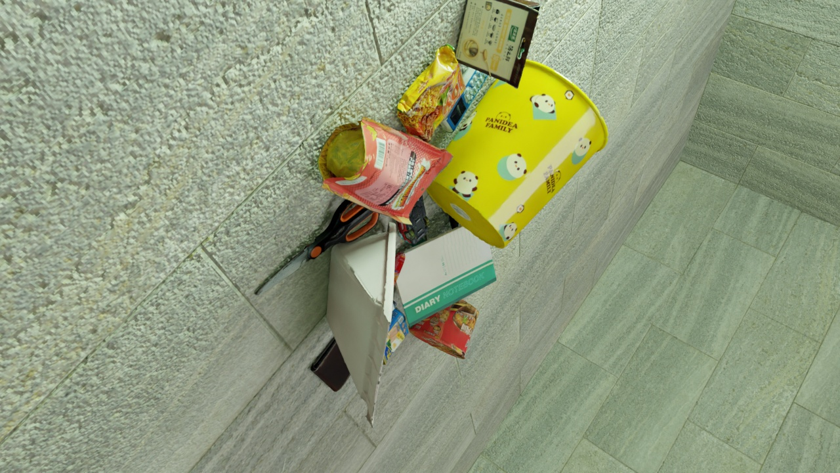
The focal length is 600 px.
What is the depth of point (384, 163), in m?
0.869
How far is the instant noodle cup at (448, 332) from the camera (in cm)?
132.4
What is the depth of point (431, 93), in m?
0.885
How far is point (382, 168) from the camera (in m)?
0.803
